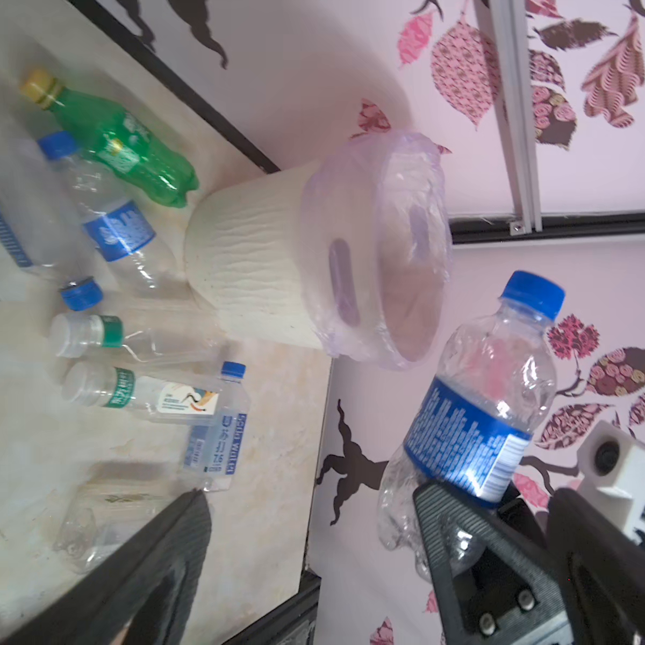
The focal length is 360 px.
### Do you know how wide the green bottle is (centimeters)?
5.7

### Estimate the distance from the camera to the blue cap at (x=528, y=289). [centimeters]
18.8

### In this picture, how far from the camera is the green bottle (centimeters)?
35.8

